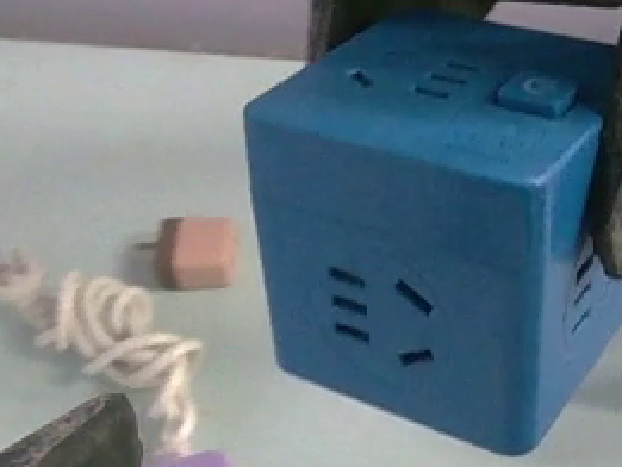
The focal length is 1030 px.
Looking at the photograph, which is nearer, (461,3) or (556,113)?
(556,113)

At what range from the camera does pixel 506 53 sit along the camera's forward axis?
0.195 m

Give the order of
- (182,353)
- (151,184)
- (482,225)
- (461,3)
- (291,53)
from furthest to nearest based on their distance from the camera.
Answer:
1. (291,53)
2. (151,184)
3. (182,353)
4. (461,3)
5. (482,225)

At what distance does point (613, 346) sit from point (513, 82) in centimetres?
43.7

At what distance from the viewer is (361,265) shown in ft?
0.596

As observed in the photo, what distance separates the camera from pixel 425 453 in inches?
21.59

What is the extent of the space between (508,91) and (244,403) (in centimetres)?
43.3

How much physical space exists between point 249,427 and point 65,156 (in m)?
0.277

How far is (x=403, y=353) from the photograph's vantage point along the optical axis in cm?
18.6

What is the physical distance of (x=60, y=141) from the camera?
30.03 inches

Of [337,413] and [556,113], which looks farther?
[337,413]

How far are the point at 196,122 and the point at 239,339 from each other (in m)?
0.207

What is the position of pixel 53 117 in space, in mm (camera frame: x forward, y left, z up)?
(781, 186, 83)

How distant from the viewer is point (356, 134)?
173mm

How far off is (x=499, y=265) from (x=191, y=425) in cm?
42.9

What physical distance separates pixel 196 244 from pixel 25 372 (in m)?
0.125

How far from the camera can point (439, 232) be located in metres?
0.169

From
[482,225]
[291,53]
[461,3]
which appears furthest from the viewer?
[291,53]

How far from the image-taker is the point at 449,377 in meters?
0.182

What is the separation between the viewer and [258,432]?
1.873 feet

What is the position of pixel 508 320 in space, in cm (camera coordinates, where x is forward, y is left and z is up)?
(16.8, -3.3, -1.5)

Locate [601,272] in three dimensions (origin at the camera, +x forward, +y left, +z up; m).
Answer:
(0.178, -0.052, -0.007)
